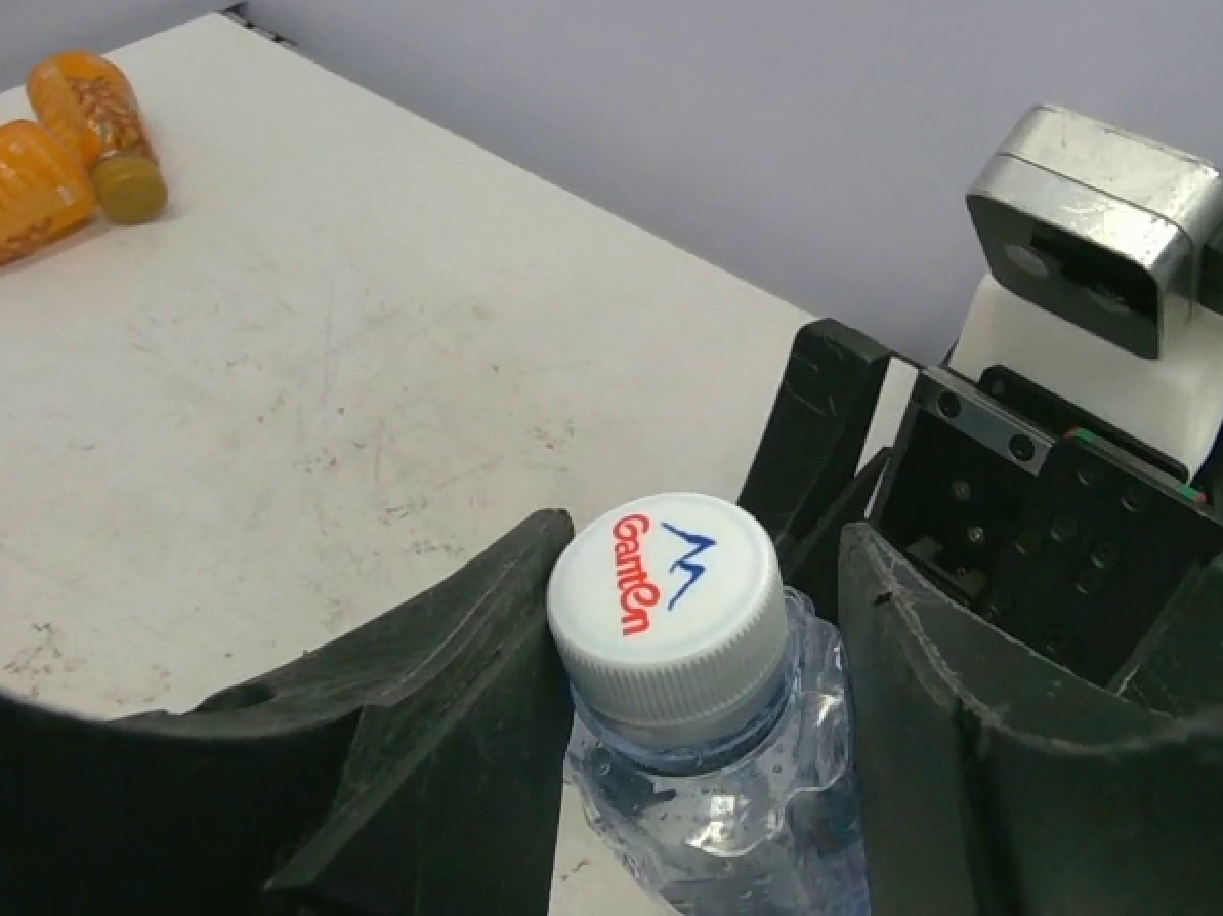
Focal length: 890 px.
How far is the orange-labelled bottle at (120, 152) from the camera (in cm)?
56.3
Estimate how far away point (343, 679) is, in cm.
8.5
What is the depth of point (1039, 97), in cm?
64.8
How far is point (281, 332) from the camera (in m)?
0.58
